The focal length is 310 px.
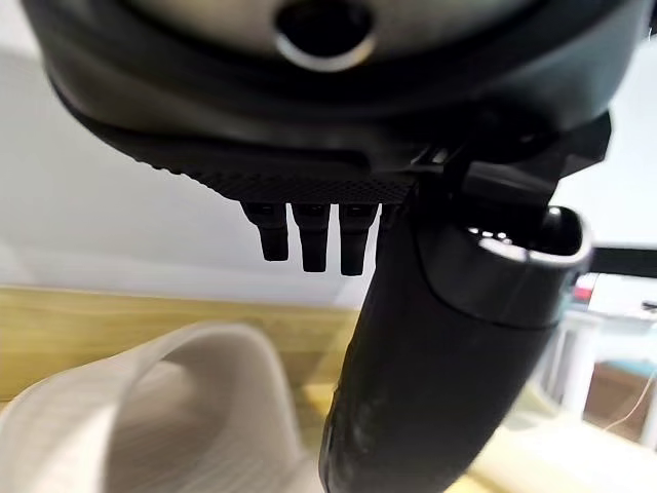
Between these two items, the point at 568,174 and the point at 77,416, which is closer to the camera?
the point at 568,174

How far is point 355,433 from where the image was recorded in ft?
0.28

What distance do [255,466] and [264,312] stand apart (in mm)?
124

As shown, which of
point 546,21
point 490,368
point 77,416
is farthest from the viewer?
point 77,416

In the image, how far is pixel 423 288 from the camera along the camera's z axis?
0.201ft

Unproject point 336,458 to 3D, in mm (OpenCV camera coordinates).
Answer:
(-2, 64, 99)

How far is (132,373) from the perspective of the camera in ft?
0.55

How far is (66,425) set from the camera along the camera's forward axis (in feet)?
0.44

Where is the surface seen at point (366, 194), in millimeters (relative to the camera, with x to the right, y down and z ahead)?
(6, -15, 74)

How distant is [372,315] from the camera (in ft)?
0.24

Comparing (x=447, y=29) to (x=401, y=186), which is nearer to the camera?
(x=447, y=29)

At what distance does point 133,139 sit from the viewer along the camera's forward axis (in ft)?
0.20

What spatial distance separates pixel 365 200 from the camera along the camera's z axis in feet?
0.26

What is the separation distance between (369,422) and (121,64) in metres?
0.09

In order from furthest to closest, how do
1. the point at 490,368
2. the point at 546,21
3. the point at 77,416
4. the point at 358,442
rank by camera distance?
the point at 77,416 → the point at 358,442 → the point at 490,368 → the point at 546,21

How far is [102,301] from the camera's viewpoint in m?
0.23

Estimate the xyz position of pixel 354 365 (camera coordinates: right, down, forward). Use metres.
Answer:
(0.003, 0.027, 0.080)

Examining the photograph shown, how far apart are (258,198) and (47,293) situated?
0.754 ft

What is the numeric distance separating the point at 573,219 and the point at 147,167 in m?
0.30

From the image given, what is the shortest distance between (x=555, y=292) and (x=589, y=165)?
2.5cm

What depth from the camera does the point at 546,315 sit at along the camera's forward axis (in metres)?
0.06

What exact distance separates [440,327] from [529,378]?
1.02 inches
